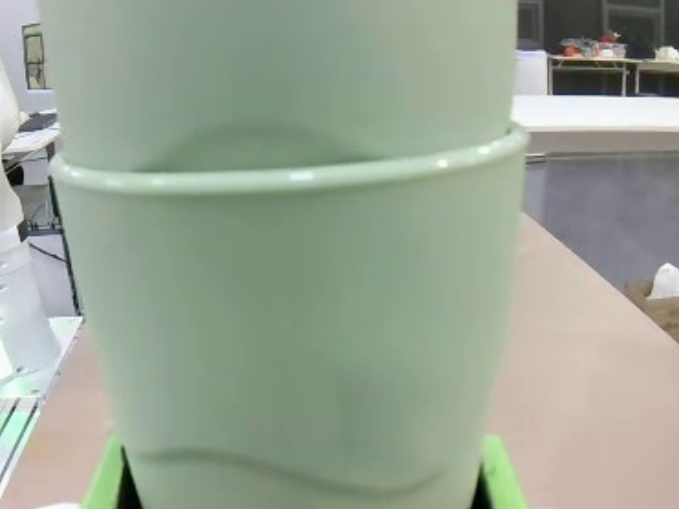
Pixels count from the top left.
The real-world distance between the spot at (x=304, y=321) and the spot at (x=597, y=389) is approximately 20.6 inches.
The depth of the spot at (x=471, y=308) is 3.2 inches.
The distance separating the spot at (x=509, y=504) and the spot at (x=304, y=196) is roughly 2.8 inches.
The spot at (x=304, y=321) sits 2.9 inches from the camera.
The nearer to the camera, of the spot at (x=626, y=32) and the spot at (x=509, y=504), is the spot at (x=509, y=504).
